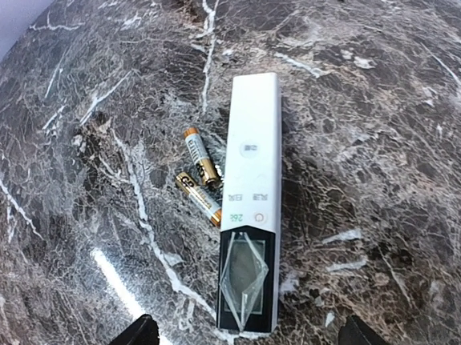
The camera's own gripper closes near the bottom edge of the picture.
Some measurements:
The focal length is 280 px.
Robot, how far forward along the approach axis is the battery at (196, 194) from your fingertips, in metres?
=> 0.089 metres
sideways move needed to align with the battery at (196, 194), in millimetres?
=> 33 millimetres to the left
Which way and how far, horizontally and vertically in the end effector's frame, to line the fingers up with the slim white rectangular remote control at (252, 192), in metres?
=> 0.001 metres to the right / 0.026 metres up
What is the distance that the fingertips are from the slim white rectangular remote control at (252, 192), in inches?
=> 2.8 inches
